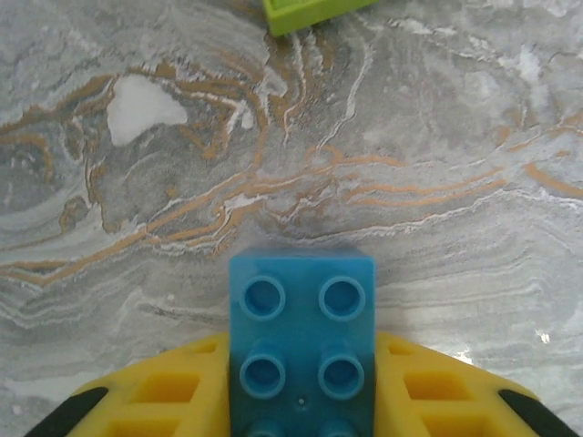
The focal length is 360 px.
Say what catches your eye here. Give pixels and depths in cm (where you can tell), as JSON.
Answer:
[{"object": "light blue brick", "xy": [303, 341], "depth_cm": 7.4}, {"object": "lime green brick", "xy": [311, 11]}]

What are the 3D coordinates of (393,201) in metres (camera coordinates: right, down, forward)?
(0.026, -0.005, 0.095)

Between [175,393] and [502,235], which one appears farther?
[502,235]

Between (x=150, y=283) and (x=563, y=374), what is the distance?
4.50 inches

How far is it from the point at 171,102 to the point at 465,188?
82 mm

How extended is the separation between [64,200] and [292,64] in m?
0.073

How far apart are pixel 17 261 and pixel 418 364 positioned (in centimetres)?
10.6

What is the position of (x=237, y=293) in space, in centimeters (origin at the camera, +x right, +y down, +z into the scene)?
(-1.2, 1.6, 7.5)

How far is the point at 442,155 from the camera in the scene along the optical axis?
9.5cm

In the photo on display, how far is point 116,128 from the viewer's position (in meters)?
0.096

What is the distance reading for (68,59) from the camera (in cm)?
9.6

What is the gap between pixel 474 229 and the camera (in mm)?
95

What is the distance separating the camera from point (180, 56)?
0.096 meters

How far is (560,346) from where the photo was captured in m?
0.095

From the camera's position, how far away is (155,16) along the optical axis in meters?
0.096

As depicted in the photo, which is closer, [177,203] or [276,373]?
[276,373]

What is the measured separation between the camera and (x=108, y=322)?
97 mm
